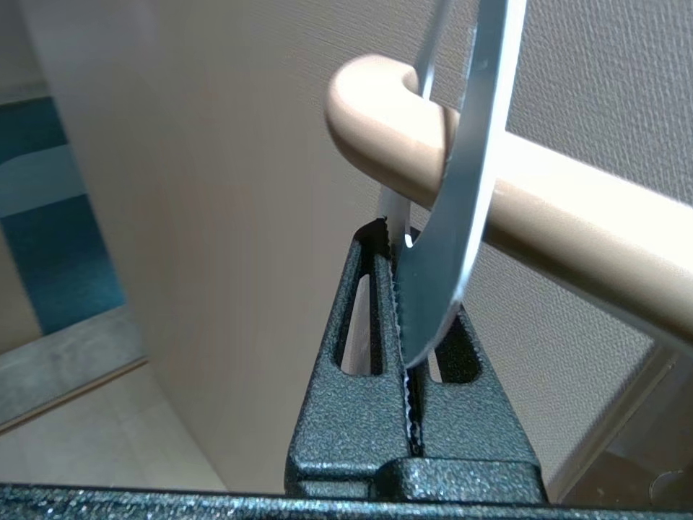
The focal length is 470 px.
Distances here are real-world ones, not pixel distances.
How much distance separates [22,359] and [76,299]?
229 millimetres

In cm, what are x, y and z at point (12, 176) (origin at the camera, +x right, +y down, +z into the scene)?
(-134.9, -33.7, 186.8)

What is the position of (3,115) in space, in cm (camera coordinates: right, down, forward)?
(-167.7, -70.3, 225.8)

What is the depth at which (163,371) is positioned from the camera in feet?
3.364

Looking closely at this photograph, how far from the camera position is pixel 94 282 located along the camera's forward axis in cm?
143.9

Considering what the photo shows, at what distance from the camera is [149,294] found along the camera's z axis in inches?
30.47

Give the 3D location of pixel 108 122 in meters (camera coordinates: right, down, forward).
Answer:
(-0.285, -0.165, 0.557)

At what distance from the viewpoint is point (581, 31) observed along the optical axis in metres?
0.128

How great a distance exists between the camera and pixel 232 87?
0.960 ft

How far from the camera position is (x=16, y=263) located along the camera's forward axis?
1.491 meters

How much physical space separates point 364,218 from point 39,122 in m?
2.561

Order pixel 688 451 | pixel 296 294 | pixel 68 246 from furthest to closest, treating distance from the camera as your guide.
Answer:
pixel 68 246 → pixel 296 294 → pixel 688 451

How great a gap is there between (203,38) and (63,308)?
132.1cm

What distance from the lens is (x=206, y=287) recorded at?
1.652 feet

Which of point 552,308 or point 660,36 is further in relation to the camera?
point 552,308

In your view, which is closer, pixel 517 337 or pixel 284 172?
pixel 517 337

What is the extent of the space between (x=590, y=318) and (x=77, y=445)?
1.211 metres

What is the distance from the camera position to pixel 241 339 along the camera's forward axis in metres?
0.478

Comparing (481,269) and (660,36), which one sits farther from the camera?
(481,269)

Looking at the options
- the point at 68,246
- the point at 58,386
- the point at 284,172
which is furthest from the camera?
the point at 68,246

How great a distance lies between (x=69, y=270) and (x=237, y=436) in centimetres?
109.5

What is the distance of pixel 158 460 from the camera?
1049 millimetres
